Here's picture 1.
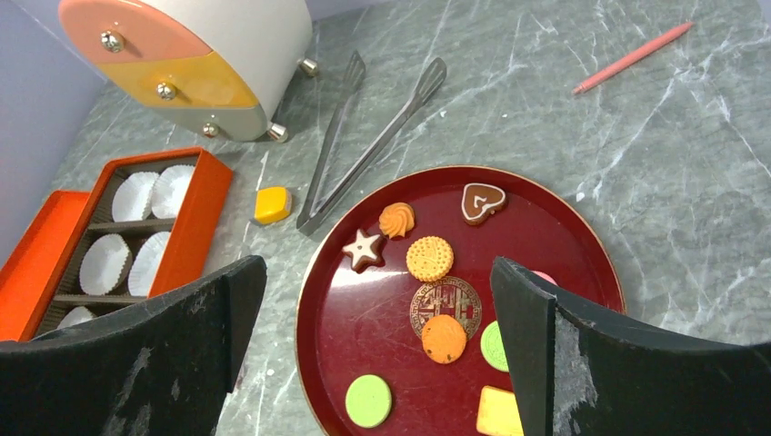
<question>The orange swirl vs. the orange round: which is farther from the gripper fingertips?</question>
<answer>the orange swirl</answer>
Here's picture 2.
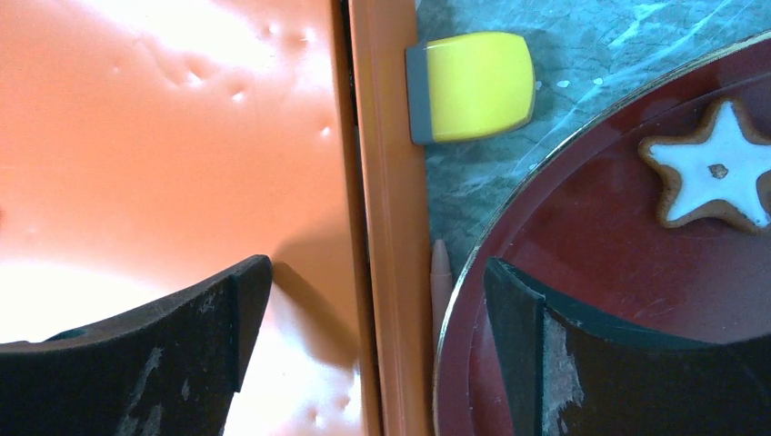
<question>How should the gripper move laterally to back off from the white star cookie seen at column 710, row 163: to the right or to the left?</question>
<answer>left</answer>
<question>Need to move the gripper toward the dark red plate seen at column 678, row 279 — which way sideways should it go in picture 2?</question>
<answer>right</answer>
